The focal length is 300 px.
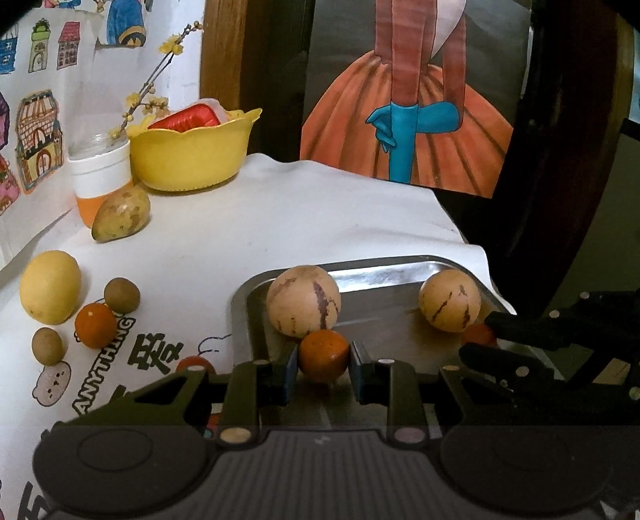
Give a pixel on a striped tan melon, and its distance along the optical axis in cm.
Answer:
(303, 306), 17.1 cm

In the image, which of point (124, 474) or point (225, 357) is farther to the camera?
point (225, 357)

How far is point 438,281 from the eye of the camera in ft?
0.651

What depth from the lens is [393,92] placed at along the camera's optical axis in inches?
24.22

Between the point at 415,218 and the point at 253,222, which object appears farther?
the point at 415,218

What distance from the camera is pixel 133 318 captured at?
187mm

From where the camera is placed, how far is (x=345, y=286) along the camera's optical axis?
0.770 feet

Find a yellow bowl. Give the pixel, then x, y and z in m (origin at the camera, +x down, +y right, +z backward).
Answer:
(192, 154), at (-0.150, -0.158, -0.312)

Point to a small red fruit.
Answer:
(194, 362)

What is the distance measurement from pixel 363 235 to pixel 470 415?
10.53 inches

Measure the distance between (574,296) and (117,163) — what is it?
948mm

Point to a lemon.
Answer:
(50, 286)

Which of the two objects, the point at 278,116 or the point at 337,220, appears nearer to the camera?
the point at 337,220

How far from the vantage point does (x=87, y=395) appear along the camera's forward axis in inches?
5.09

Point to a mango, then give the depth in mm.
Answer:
(121,213), 248 mm

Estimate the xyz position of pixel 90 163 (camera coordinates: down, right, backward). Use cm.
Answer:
(-12.4, -25.0, -22.8)

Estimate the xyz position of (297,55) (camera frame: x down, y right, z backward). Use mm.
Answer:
(-528, -59, -556)

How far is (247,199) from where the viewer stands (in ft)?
1.202

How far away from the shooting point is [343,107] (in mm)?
643

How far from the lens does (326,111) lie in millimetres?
648

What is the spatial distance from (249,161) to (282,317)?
392mm

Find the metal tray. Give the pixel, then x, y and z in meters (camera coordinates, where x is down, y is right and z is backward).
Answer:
(380, 272), at (-0.005, 0.048, -0.244)

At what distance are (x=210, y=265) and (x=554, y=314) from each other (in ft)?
0.861
